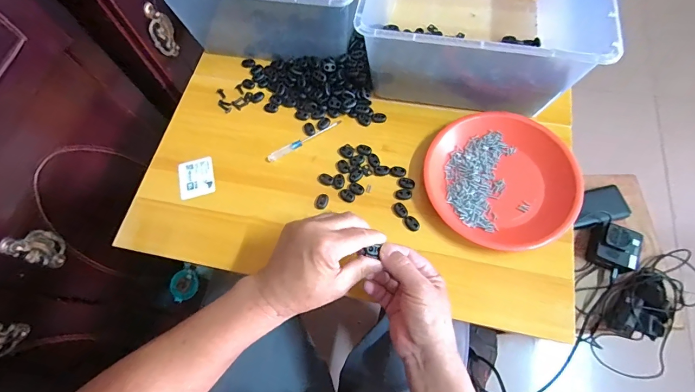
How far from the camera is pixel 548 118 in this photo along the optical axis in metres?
0.529

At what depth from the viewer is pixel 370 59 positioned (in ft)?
1.618

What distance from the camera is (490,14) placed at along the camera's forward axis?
0.606m

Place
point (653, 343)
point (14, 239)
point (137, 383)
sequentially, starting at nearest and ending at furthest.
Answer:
1. point (137, 383)
2. point (14, 239)
3. point (653, 343)

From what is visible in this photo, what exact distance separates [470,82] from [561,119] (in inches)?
6.13

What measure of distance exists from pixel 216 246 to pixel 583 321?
2.137ft

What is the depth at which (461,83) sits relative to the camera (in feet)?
1.623

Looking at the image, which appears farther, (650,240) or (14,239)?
(650,240)

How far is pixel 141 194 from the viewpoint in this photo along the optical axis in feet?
1.688

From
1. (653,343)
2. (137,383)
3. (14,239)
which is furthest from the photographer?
(653,343)

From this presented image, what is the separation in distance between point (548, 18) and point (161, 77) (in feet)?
2.103

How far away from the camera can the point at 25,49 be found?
39.0 centimetres

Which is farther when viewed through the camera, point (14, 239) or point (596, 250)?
point (596, 250)

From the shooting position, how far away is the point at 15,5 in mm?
373

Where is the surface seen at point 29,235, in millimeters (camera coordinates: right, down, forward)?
(-392, 49, 443)

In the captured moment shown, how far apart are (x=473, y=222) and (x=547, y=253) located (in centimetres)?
10.2

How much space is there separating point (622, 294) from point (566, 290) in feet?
1.060

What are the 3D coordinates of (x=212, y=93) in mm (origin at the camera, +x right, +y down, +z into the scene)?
(-217, -164, 576)

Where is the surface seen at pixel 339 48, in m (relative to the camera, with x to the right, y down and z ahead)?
(-0.012, -0.225, 0.548)

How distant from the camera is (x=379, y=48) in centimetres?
48.0

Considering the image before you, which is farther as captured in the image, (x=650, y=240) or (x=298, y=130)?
(x=650, y=240)

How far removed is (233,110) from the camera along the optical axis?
56.2cm

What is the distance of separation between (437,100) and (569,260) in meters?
0.275
